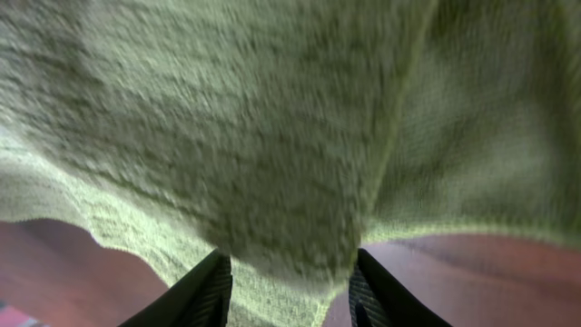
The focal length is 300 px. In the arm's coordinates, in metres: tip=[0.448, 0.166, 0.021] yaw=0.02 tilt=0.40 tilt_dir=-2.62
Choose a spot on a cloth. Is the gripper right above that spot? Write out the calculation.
Cloth: at (277, 131)
Where the gripper would land: (297, 246)
Error right in the picture: about -0.011 m
Error up in the picture: about 0.037 m
Picture right, in the arm's axes = (cos(yaw), sin(yaw)) = (cos(0.02), sin(0.02)) = (1.000, 0.020)
Picture up, in the arm's axes = (-sin(yaw), cos(yaw)) = (-0.020, 1.000)
Move = error right * picture right + error up * picture up = -0.011 * (1.000, 0.020) + 0.037 * (-0.020, 1.000) = (-0.012, 0.037) m
Target = tip + move = (0.448, 0.166) + (-0.012, 0.037) = (0.436, 0.203) m
Length of the move = sqrt((-0.012)^2 + 0.037^2) = 0.039 m
Lined up (within 0.02 m)? 0.039 >= 0.02, so no
